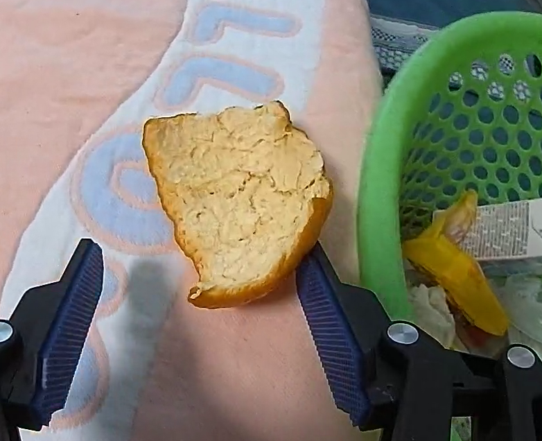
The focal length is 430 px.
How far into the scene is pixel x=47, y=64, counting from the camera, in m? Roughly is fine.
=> 0.18 m
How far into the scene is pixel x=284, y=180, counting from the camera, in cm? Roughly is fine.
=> 13 cm
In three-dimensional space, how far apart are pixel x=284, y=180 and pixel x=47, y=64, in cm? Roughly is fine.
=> 14 cm
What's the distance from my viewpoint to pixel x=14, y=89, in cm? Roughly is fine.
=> 17 cm
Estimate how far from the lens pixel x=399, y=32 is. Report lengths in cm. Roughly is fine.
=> 68 cm
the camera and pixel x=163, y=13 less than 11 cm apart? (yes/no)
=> no
